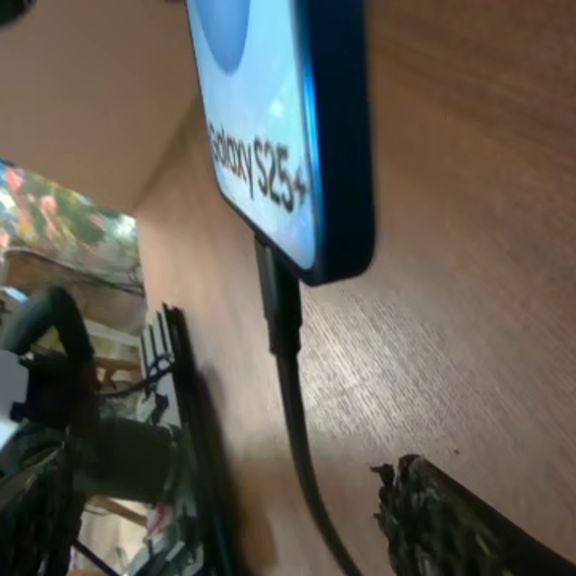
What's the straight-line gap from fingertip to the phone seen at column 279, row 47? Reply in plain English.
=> Straight-line range from the fingertips to the phone seen at column 279, row 47: 7.2 cm.
